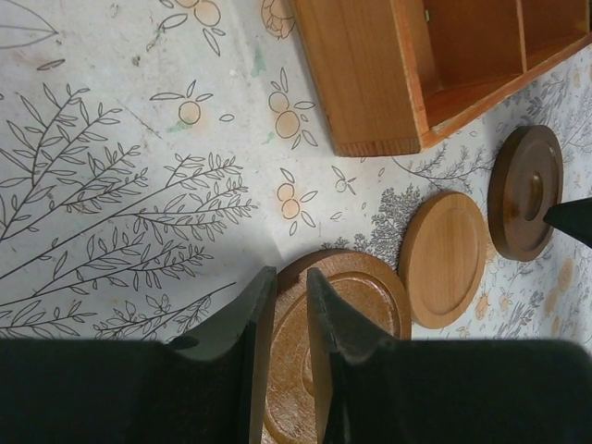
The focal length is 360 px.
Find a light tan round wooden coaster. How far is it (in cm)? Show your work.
Location: (445, 242)
Edges: (433, 327), (450, 192)
Apparent size = √((450 − 433)² + (327 − 192)²) = 136 px
True size ≈ 8.6 cm
Depth = focal length × true size ÷ apparent size = 360 × 8.6 ÷ 136 = 22.8 cm
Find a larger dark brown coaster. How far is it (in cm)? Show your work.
Location: (527, 176)
Edges: (513, 259), (537, 126)
Apparent size = √((537 − 513)² + (259 − 126)²) = 135 px
True size ≈ 10.3 cm
Depth = focal length × true size ÷ apparent size = 360 × 10.3 ÷ 135 = 27.5 cm
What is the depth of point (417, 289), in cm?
21.4
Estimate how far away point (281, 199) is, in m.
0.158
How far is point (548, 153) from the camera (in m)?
0.288
